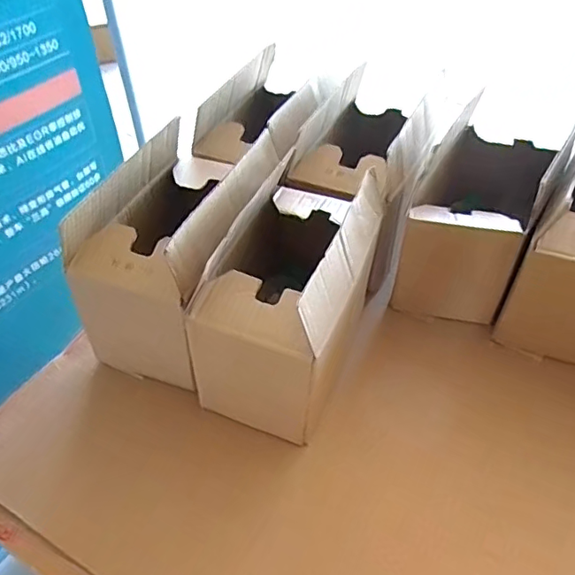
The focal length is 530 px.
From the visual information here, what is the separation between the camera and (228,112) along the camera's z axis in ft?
2.379

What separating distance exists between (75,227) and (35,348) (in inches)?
22.07

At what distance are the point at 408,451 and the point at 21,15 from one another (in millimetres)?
750

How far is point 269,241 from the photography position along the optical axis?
0.631 metres

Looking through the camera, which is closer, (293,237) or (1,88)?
(293,237)

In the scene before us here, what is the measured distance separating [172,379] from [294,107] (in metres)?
0.358

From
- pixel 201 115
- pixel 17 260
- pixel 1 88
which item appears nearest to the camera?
pixel 201 115

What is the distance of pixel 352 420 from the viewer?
0.599 metres

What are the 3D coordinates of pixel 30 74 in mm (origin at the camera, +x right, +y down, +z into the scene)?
(-373, -309, 764)

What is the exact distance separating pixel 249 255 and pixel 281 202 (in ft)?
0.248

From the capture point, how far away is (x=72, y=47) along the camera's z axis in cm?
79.7

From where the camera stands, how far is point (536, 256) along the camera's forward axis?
1.833ft

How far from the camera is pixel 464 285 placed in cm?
64.7

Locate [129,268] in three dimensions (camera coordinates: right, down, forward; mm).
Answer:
(-158, -19, 527)

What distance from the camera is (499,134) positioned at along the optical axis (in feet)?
2.236

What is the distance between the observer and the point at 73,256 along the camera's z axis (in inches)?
20.21

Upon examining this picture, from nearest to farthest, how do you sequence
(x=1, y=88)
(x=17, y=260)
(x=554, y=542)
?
1. (x=554, y=542)
2. (x=1, y=88)
3. (x=17, y=260)

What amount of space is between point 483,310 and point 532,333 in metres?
0.064

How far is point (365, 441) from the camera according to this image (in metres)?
0.584

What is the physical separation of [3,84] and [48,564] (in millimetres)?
619

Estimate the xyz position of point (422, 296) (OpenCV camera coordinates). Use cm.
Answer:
(17.3, 1.2, 67.4)

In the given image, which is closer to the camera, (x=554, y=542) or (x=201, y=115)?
(x=554, y=542)
